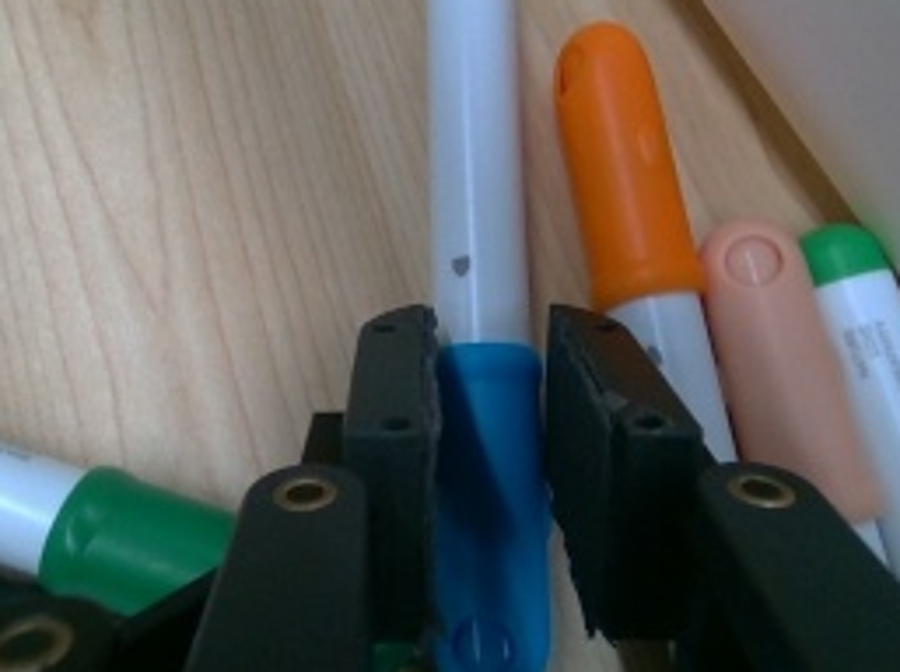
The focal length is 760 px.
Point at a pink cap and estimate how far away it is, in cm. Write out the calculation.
Pixel: (782, 358)
Opposite edges: (726, 399), (840, 363)
Apparent size = sqrt((840 - 726)**2 + (399 - 363)**2) = 120 px
Actual size ~ 1.7 cm
Distance from the camera = focal length * actual size / apparent size = 760 * 1.7 / 120 = 10.8 cm
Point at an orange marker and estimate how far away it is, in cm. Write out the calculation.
Pixel: (628, 194)
Opposite edges: (587, 256), (690, 236)
Apparent size = sqrt((690 - 587)**2 + (256 - 236)**2) = 105 px
Actual size ~ 1.5 cm
Distance from the camera = focal length * actual size / apparent size = 760 * 1.5 / 105 = 10.9 cm
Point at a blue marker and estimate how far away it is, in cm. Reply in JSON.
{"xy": [478, 246], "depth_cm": 9.6}
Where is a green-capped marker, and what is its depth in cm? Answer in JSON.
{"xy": [873, 369], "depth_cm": 11.3}
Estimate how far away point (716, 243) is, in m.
0.12
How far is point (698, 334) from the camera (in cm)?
11.1
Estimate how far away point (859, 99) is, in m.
0.11
